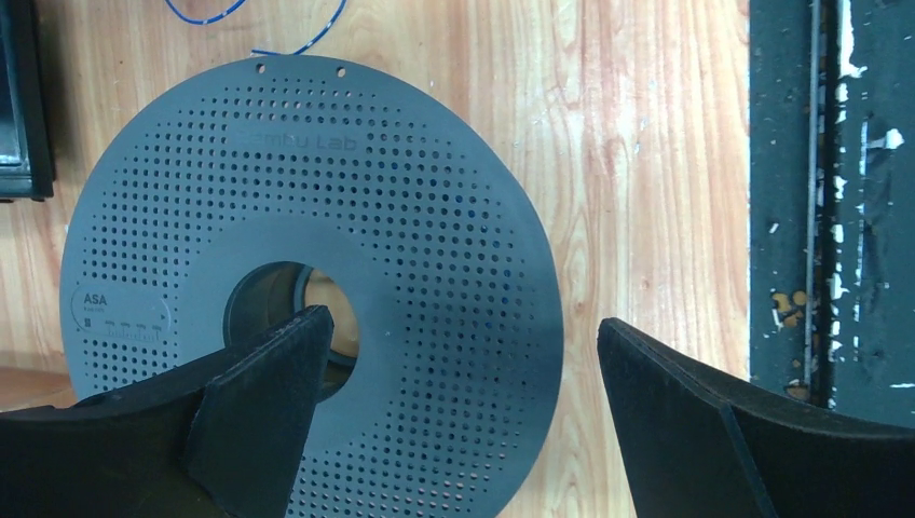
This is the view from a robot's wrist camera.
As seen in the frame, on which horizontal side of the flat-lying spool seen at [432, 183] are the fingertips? right
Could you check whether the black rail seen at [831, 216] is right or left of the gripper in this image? right
